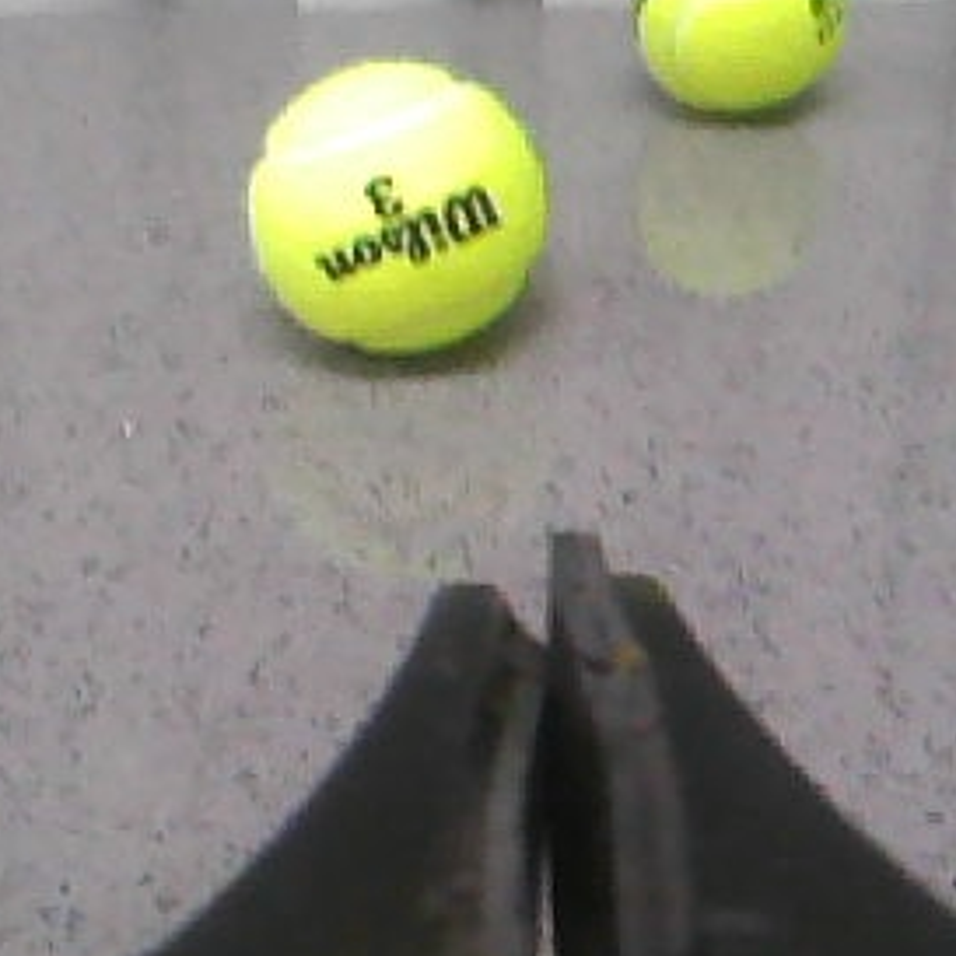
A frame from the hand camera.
<question>Distance of the Wilson ball at (400, 211) from the lens? (Unit: millimeters) Roughly is fine. Answer in JSON.</question>
<answer>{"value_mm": 373}</answer>
<question>will need to grip the Wilson ball at (400, 211), how wide is it
(Unit: millimeters) Roughly is fine. Answer in JSON.</question>
<answer>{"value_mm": 69}</answer>
